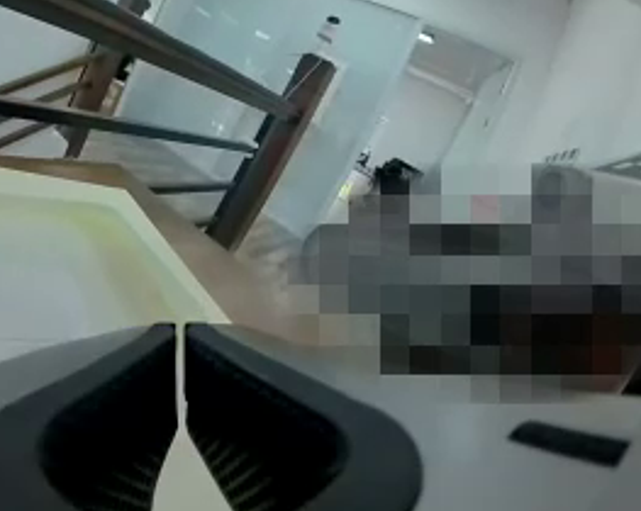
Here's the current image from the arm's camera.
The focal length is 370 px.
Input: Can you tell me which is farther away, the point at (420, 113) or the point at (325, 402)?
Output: the point at (420, 113)
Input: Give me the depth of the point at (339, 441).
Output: roughly 0.2 ft
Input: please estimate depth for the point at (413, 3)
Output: roughly 10.2 ft
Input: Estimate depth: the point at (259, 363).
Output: roughly 0.3 ft
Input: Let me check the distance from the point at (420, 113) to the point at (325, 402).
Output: roughly 14.9 ft
